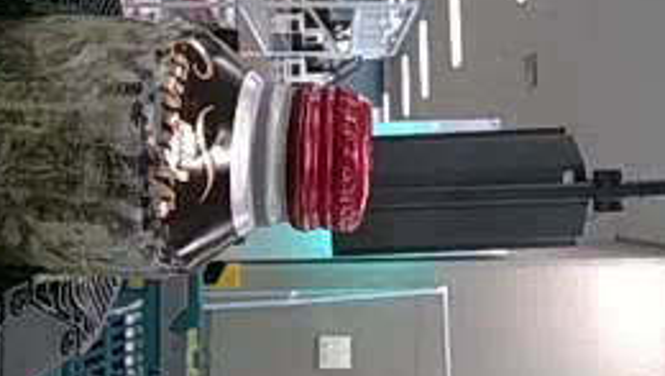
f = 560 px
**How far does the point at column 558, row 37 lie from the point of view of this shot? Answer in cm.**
I'd say 373.7 cm.

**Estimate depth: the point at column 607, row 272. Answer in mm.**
Around 2263 mm.

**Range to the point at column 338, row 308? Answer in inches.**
90.1 in from the camera.

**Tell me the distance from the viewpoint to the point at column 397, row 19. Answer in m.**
1.815 m from the camera.

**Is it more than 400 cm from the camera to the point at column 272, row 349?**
no

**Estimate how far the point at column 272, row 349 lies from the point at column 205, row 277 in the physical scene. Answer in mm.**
Approximately 395 mm.

